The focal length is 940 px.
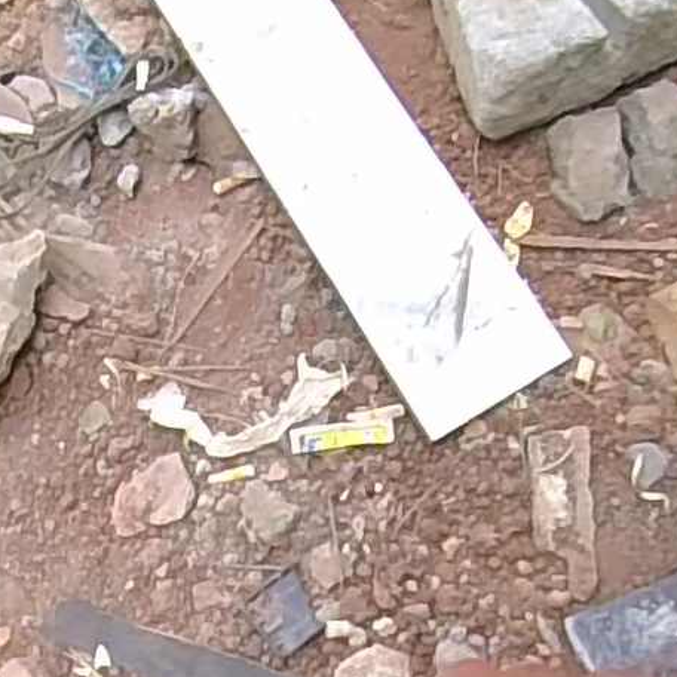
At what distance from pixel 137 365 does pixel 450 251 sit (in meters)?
0.204

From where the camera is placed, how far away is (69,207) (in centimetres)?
61.3

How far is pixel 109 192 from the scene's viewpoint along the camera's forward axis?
2.031 feet

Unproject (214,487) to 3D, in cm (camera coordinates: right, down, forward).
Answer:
(-7.3, 8.8, 54.7)

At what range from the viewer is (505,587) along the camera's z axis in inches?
20.27

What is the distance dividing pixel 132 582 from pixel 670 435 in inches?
12.37

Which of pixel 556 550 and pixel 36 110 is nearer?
pixel 556 550

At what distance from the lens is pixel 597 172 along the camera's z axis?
0.564 m

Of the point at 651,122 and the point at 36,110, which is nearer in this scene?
the point at 651,122

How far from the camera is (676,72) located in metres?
0.605

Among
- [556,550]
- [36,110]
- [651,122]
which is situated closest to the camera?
[556,550]

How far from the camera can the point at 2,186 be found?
611 mm

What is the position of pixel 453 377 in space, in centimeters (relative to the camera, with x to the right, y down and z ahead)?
(6.6, 2.3, 54.0)

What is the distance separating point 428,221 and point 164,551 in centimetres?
24.9

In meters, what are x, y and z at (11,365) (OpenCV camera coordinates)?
(-0.197, 0.016, 0.552)

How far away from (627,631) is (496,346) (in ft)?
0.553

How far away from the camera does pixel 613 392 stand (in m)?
0.541

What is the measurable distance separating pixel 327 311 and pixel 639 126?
0.216 m

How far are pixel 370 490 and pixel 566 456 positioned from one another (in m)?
0.110

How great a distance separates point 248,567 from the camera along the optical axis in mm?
530

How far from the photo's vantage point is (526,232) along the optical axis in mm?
579

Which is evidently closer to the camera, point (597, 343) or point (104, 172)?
point (597, 343)

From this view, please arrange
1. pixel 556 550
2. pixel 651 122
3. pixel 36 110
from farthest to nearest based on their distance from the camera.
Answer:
1. pixel 36 110
2. pixel 651 122
3. pixel 556 550
